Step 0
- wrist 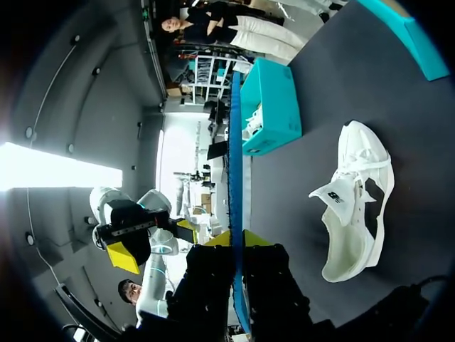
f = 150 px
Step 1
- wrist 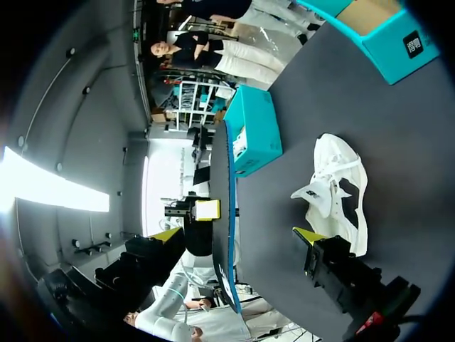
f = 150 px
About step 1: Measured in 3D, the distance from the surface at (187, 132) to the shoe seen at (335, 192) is 4.73 metres.
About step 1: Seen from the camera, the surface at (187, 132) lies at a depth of 4.39 metres.
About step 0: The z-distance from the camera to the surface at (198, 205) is 4.27 metres.
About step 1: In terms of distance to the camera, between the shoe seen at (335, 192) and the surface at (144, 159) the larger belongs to the surface at (144, 159).
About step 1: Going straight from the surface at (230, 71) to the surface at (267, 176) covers 1.29 metres.
